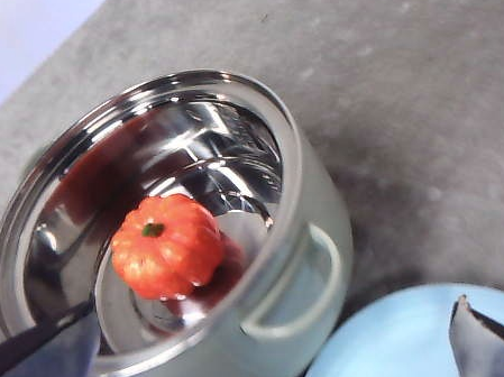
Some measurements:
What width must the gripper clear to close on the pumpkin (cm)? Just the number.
7.6

